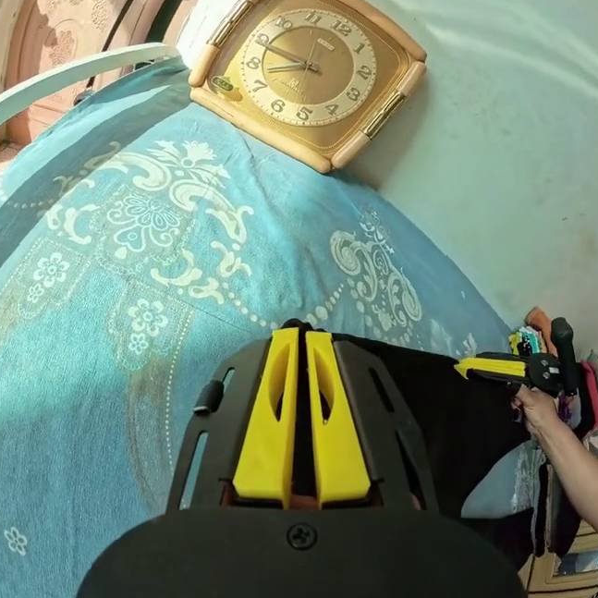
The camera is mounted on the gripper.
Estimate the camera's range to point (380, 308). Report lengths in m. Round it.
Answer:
Around 0.47 m.
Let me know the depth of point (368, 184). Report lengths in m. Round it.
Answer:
Around 0.72 m.
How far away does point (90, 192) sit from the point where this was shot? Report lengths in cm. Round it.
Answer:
Around 26 cm.
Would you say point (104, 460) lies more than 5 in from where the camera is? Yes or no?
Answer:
Yes.
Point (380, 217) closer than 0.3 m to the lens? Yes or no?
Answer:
No.
